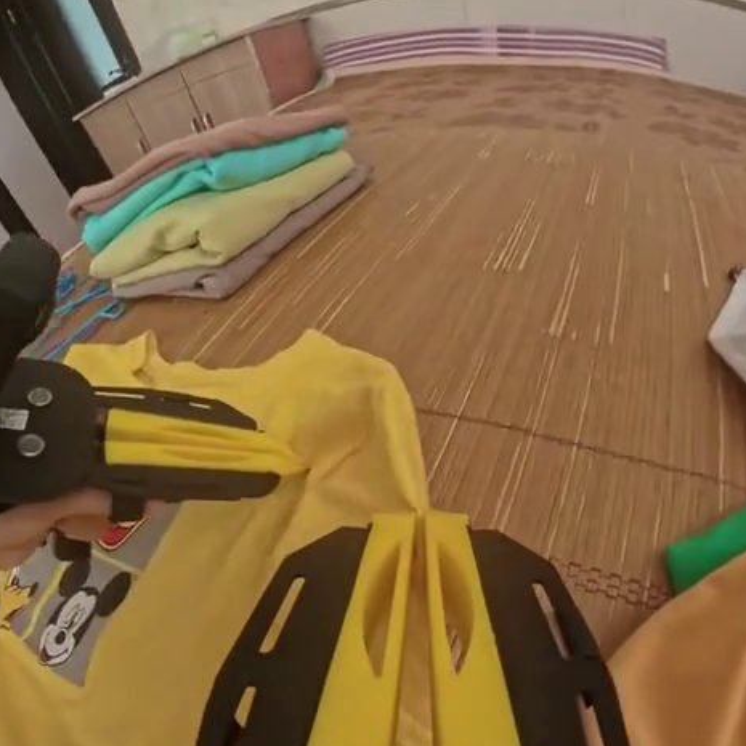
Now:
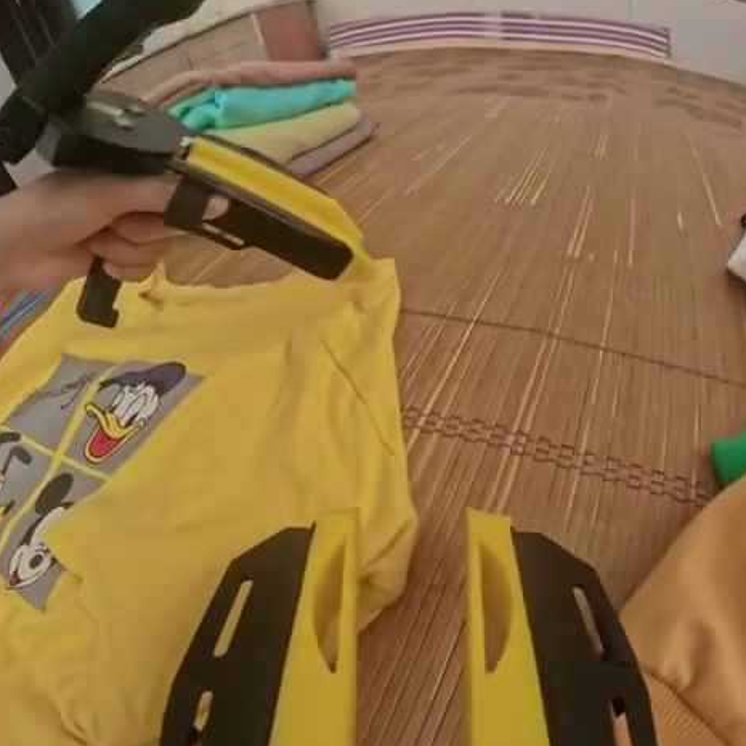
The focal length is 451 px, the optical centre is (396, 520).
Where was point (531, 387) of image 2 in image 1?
[506, 490]
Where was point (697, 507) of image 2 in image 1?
[644, 614]
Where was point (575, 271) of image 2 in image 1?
[556, 354]
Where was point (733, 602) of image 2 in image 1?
[657, 712]
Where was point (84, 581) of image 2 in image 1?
[114, 659]
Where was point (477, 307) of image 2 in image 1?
[460, 400]
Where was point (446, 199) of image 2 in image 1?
[436, 266]
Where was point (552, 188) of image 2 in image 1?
[540, 249]
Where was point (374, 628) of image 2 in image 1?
hidden
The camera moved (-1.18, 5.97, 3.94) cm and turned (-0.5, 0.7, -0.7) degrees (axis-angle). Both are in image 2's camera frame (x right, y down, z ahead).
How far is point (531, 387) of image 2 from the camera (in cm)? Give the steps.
In image 1: (506, 490)
Lens distortion: too large to triangulate
Estimated depth ≈ 26.6 cm
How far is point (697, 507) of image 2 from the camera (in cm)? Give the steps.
In image 1: (644, 614)
Lens distortion: too large to triangulate
Estimated depth ≈ 21.1 cm
